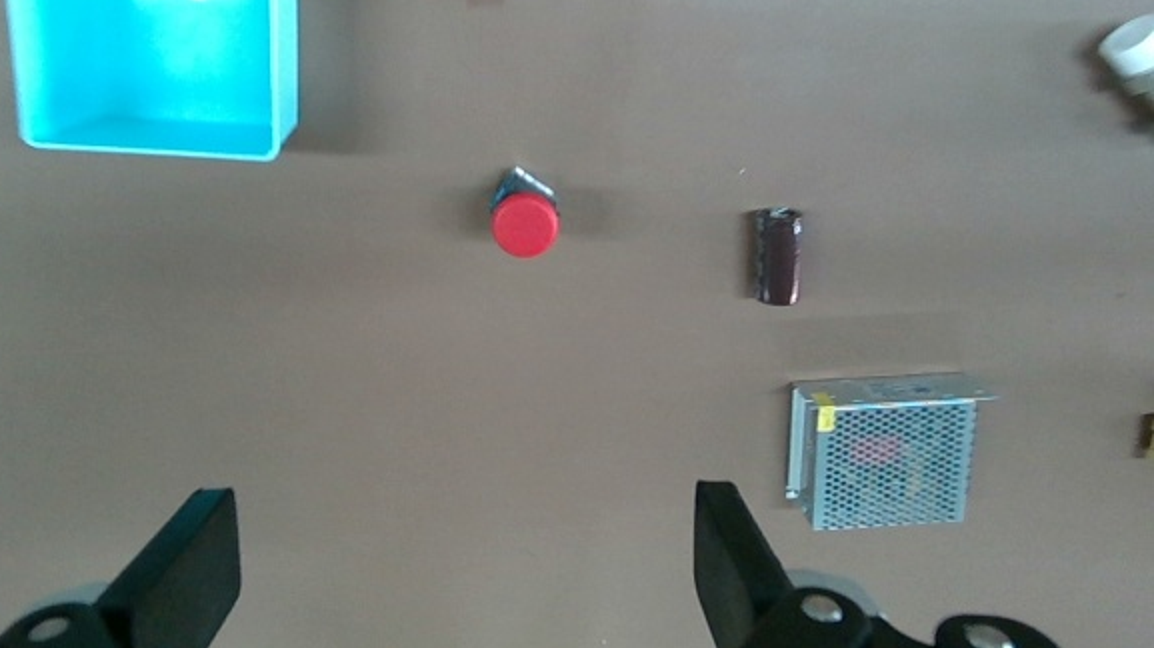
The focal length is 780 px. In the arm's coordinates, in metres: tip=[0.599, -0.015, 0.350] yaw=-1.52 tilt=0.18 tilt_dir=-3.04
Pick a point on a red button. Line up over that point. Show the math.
Red button: pixel (525, 221)
Spot straight below the gripper: (498, 161)
Gap right in the image ≈ 0.015 m
Gap up in the image ≈ -0.021 m
Image right, in the arm's axes = (cos(yaw), sin(yaw)) = (cos(-1.52), sin(-1.52)) = (0.051, -0.999)
Image up, in the arm's axes = (-sin(yaw), cos(yaw)) = (0.999, 0.051)
Move = gap right × image right + gap up × image up = 0.015 × (0.051, -0.999) + (-0.021) × (0.999, 0.051) = (-0.020, -0.016) m
New position = tip + move = (0.599, -0.015) + (-0.020, -0.016) = (0.579, -0.031) m
Distance to move = √((-0.020)² + (-0.016)²) = 0.026 m
Lined up before moving (within 0.02 m)? 0.026 ≥ 0.02, so no
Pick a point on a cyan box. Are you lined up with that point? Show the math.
Cyan box: pixel (157, 141)
Spot straight below the gripper: (498, 161)
Gap right in the image ≈ -0.203 m
Gap up in the image ≈ 0.027 m
Image right, in the arm's axes = (cos(yaw), sin(yaw)) = (cos(-1.52), sin(-1.52)) = (0.051, -0.999)
Image up, in the arm's axes = (-sin(yaw), cos(yaw)) = (0.999, 0.051)
Move = gap right × image right + gap up × image up = -0.203 × (0.051, -0.999) + 0.027 × (0.999, 0.051) = (0.017, 0.204) m
New position = tip + move = (0.599, -0.015) + (0.017, 0.204) = (0.616, 0.189) m
Distance to move = √(0.017² + 0.204²) = 0.205 m
Lined up (within 0.02 m)? 0.205 ≥ 0.02, so no
